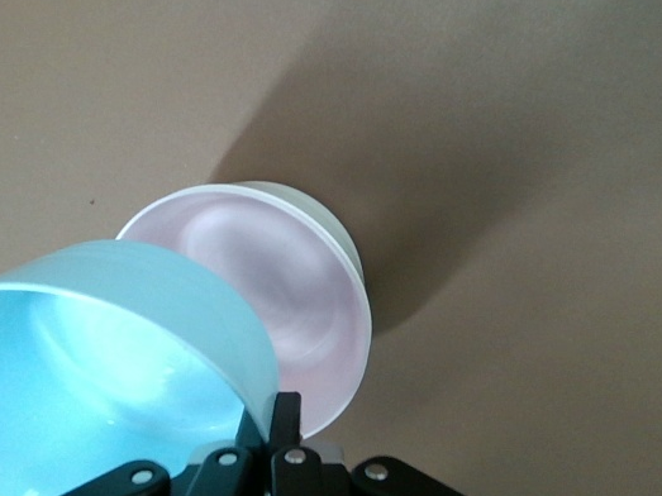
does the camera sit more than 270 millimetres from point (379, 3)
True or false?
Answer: false
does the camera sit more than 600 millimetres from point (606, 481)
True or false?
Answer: false
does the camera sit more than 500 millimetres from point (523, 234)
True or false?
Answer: false
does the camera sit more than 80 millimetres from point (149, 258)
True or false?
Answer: true
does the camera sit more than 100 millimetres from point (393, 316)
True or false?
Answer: true
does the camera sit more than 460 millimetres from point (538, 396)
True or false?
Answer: false
